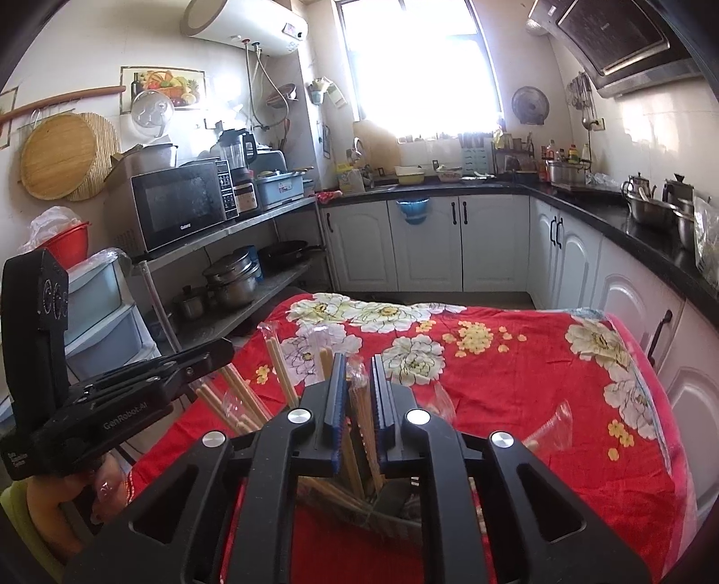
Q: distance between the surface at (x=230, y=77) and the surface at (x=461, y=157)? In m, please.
I'd say 1.685 m.
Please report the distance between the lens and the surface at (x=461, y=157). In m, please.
Estimated at 1.688 m.
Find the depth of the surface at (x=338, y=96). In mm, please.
Somewhere near 1739 mm.
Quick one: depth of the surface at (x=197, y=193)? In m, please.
I'd say 0.853 m.
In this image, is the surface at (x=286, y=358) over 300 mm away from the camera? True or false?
True
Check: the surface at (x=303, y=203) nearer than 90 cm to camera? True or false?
False
